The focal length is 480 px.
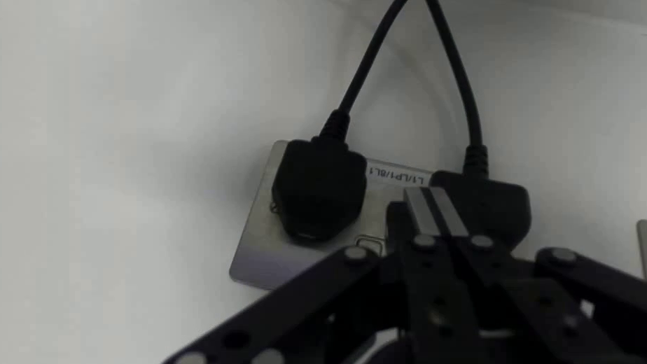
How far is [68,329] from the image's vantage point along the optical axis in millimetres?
222

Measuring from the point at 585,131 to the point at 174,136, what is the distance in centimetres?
24.8

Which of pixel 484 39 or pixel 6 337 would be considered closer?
pixel 6 337

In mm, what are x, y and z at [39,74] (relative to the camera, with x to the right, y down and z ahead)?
(-176, -67, 298)

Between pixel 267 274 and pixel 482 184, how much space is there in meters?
0.116

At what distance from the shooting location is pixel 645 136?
291mm

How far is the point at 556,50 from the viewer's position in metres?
0.327

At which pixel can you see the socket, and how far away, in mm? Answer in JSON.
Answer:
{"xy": [260, 257], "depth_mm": 241}

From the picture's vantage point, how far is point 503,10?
0.346 m

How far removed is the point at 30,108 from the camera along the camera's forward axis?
0.933 ft

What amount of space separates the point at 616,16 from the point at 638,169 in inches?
5.04

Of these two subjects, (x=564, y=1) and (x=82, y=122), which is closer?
(x=82, y=122)

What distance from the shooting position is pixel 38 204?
0.253m

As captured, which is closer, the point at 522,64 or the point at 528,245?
the point at 528,245

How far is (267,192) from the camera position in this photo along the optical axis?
26.0 centimetres

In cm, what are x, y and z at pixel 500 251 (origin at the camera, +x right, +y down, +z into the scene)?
(4.6, 1.8, 12.5)

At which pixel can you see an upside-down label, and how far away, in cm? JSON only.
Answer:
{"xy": [396, 174], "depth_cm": 27.1}

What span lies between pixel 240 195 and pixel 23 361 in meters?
0.120

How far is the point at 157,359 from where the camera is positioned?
0.711 ft
